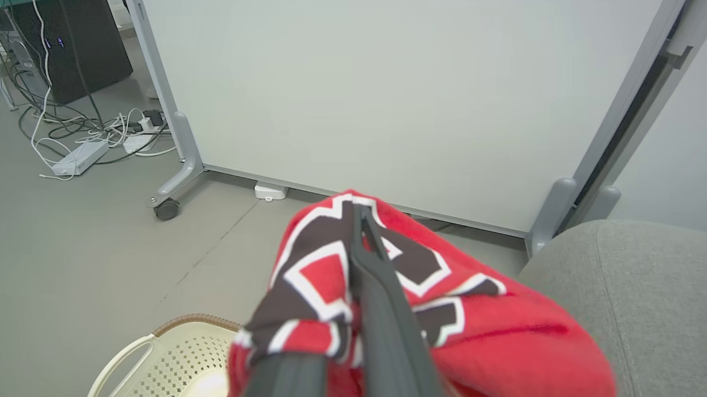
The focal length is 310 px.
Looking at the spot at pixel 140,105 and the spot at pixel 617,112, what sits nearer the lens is the spot at pixel 617,112.
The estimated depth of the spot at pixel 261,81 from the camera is 68.6 centimetres.
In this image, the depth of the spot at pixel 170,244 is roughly 76.8 centimetres.
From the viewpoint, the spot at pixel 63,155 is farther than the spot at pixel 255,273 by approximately 39.9 centimetres.
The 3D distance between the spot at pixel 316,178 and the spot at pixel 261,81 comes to 27.4 centimetres.
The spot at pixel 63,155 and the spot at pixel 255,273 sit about 103.1 centimetres from each other.
